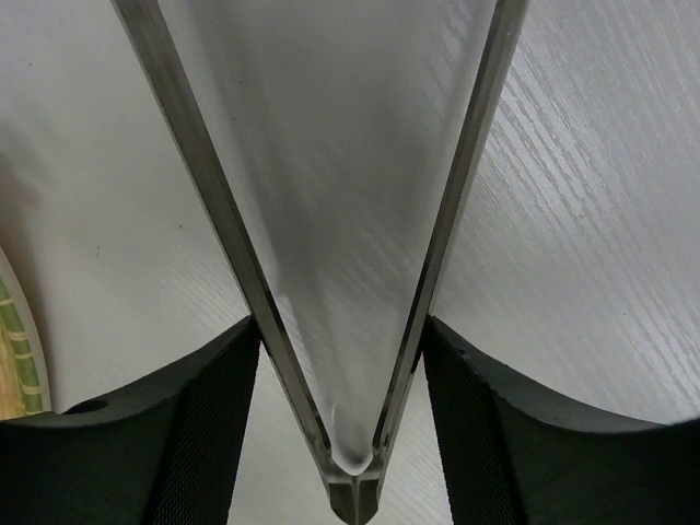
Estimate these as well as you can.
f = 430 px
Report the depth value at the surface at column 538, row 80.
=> 12.1cm.
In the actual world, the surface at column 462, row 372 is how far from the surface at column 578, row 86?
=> Somewhere around 8.7cm.
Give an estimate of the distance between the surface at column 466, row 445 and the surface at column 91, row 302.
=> The distance is about 15.0cm.
